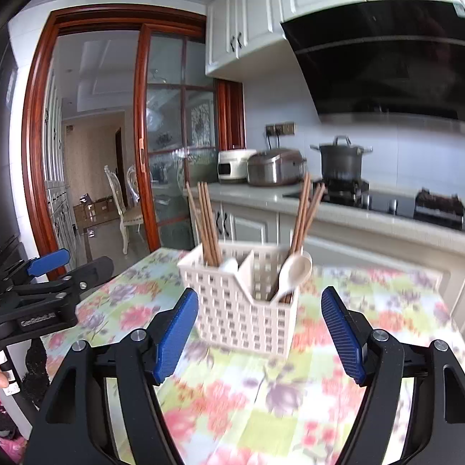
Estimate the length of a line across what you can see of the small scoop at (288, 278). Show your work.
Physical size ≈ 3.1 cm
Endpoints: (279, 276), (302, 283)
Size in pixels = √((302 - 279)² + (283 - 276)²) = 24 px
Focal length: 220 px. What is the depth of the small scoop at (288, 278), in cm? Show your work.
Depth = focal length × physical size / size in pixels = 220 × 3.1 / 24 = 28.4 cm
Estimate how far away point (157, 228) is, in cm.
142.0
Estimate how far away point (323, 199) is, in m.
0.84
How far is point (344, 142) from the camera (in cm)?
89.4
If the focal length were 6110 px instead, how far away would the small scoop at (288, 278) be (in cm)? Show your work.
Depth = focal length × physical size / size in pixels = 6110 × 3.1 / 24 = 789.2 cm
